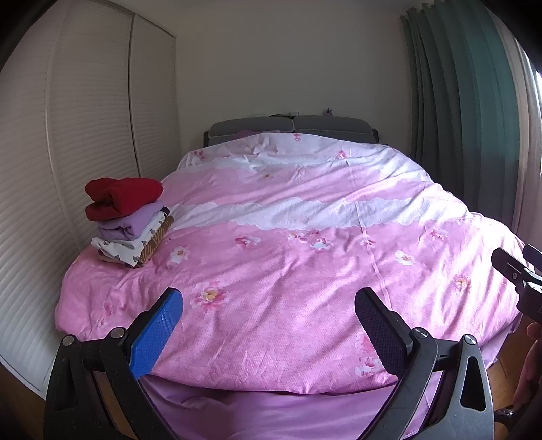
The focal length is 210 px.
Q1. Point to a pink floral duvet.
A1. [305, 270]

Q2. Locate a red garment and estimate the distance from the camera (centimeters).
A2. [123, 198], 44.4 cm

Q3. Find the depth of the grey headboard near [291, 127]. (Unit: centimeters)
A3. Estimated at 200.4 cm.

